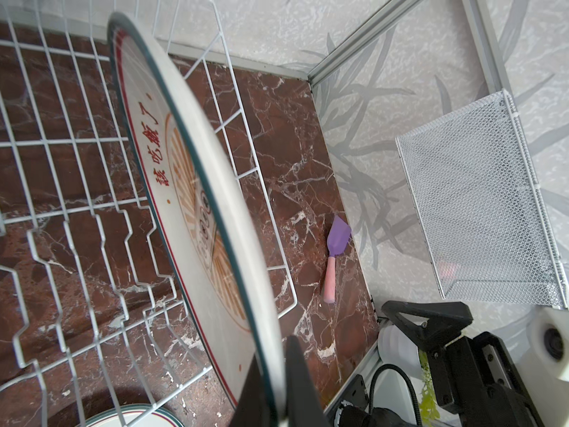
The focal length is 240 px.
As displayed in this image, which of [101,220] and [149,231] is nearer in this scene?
[101,220]

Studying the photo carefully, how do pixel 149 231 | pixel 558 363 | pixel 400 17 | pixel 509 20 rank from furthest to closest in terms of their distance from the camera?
pixel 400 17 > pixel 509 20 > pixel 149 231 > pixel 558 363

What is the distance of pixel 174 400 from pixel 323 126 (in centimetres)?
71.6

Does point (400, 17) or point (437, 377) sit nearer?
point (437, 377)

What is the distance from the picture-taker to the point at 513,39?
0.449 m

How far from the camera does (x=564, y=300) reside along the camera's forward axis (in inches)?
17.61

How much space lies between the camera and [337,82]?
0.699 metres

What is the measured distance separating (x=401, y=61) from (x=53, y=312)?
77.1cm

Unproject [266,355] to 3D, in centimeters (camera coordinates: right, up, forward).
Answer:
(-0.5, -3.4, 6.2)

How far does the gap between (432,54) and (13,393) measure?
0.840 metres

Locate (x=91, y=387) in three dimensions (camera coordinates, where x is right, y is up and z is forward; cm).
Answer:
(-22.9, -19.3, 28.0)

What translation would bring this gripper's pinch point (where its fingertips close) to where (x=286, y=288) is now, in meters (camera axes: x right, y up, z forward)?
(0.007, -0.095, 0.406)

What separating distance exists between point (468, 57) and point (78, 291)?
76.8 cm

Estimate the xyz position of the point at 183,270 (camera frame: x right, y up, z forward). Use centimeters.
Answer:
(-7.6, -4.0, 17.9)

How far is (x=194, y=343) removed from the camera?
364 millimetres

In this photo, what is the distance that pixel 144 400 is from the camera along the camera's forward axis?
311 mm

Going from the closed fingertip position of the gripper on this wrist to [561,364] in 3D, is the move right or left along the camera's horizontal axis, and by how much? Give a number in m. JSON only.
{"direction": "right", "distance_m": 0.180}

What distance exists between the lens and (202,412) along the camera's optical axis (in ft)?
1.160

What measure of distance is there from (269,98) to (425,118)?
37.3cm

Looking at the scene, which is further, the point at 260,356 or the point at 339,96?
the point at 339,96

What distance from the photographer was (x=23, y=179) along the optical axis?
26.9 centimetres

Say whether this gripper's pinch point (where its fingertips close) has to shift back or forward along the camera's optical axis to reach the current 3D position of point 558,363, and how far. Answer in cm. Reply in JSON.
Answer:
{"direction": "forward", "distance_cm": 6.4}

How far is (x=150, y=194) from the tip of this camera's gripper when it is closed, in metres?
0.151

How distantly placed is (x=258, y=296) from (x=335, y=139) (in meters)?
0.745

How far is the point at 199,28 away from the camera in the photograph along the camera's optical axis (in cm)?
44.4

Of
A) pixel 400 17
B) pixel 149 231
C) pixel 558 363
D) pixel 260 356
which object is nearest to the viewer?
pixel 260 356

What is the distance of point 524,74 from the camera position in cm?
45.1
